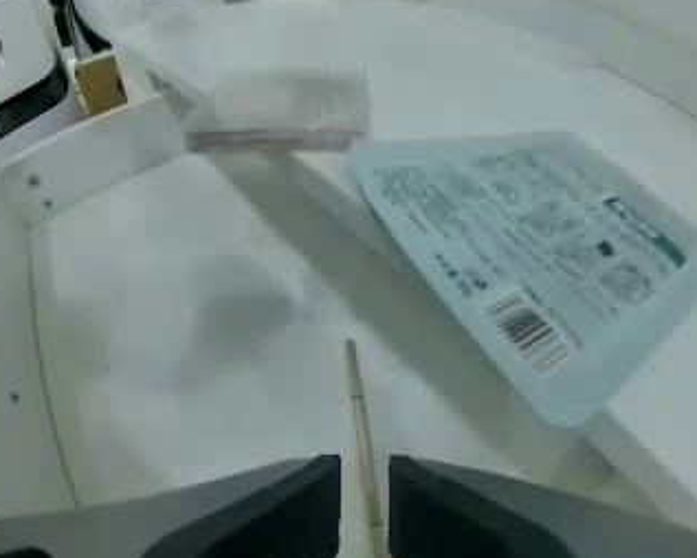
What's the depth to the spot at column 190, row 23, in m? 0.426 meters
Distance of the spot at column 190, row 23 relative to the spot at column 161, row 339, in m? 0.503 meters
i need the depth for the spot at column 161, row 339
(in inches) 8.9 inches
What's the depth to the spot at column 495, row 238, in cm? 10.6 centimeters
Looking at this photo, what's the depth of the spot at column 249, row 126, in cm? 14.1 centimeters
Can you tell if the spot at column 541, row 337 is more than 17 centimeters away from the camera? No
